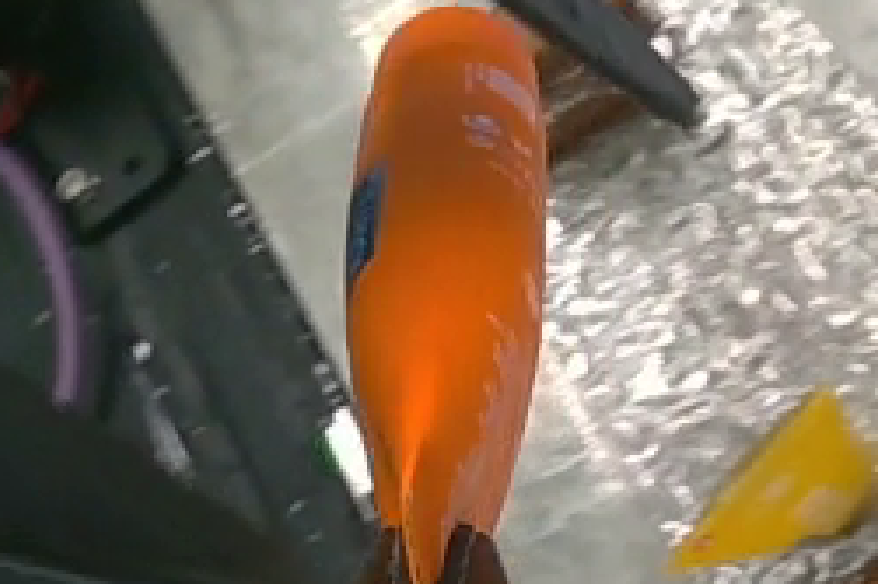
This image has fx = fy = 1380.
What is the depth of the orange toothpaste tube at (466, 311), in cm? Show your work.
Physical span ≈ 2.4 cm
Edges: (348, 306), (540, 315)
Span in pixels = sqrt((540 - 348)^2 + (315 - 306)^2) = 192 px
Distance from the camera = focal length * physical span / span in pixels = 1380 * 2.4 / 192 = 17.2 cm
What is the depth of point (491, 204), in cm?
17.7
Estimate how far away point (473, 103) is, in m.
0.197
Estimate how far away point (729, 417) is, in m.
0.413
